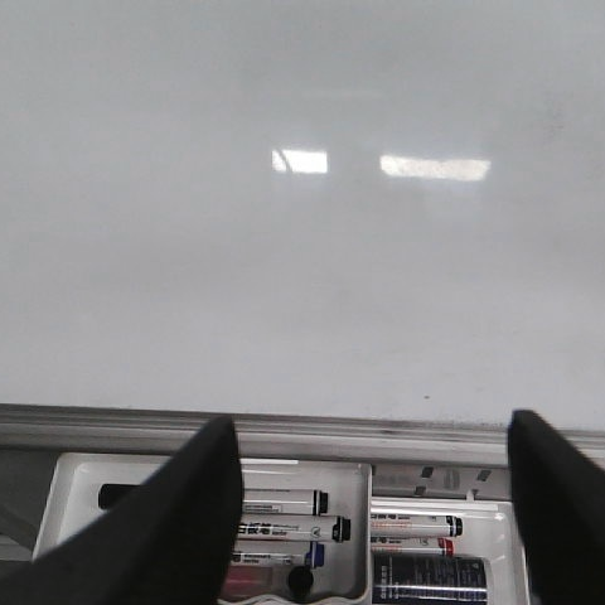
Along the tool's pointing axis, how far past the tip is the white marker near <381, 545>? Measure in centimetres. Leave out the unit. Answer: 26.8
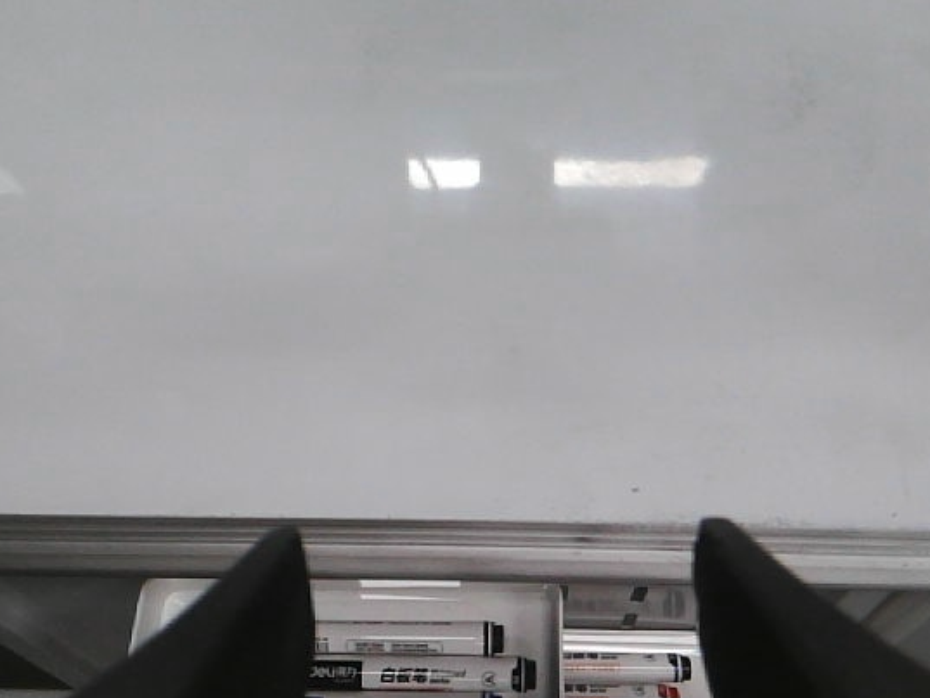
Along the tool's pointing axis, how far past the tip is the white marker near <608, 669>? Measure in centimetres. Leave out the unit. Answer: 28.2
